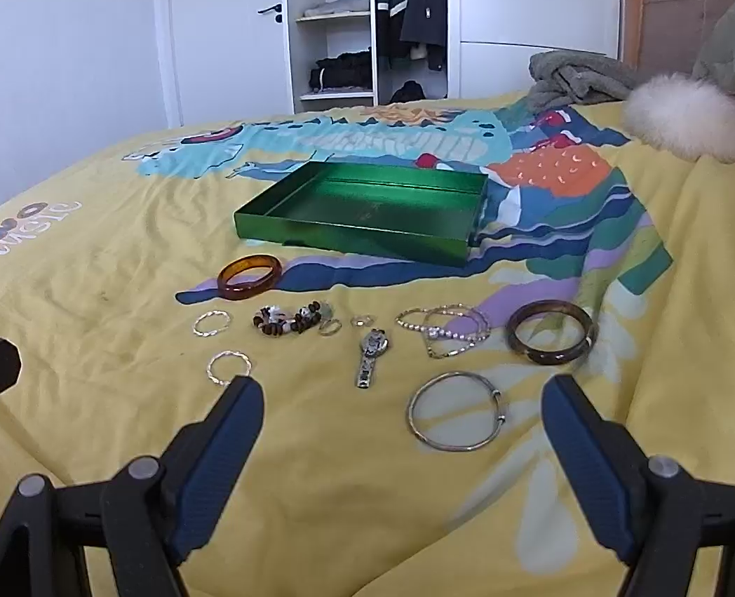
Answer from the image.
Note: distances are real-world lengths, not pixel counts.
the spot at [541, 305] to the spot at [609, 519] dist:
32.5 cm
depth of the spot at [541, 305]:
36.9 cm
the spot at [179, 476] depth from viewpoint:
7.4 cm
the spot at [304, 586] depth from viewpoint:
20.9 cm
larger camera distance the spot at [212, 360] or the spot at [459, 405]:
The spot at [212, 360]
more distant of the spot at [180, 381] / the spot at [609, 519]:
The spot at [180, 381]
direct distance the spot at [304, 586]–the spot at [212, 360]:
21.3 cm
